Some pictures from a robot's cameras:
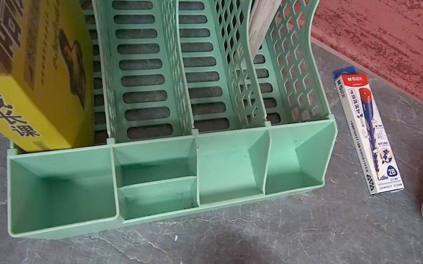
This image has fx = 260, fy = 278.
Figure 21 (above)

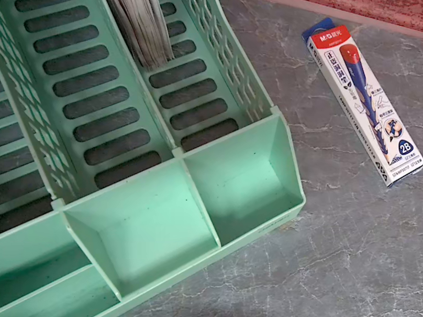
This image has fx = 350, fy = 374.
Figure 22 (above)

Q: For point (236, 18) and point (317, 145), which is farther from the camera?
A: Point (236, 18).
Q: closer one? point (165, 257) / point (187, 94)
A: Point (165, 257).
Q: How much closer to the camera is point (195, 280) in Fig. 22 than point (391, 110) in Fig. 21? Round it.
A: 12cm.
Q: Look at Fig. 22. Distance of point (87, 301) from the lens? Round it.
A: 31cm.
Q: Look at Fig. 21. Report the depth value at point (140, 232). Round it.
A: 29cm.
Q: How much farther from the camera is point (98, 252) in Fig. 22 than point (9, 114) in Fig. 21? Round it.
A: 11cm.
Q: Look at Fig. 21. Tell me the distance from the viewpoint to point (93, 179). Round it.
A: 30cm.
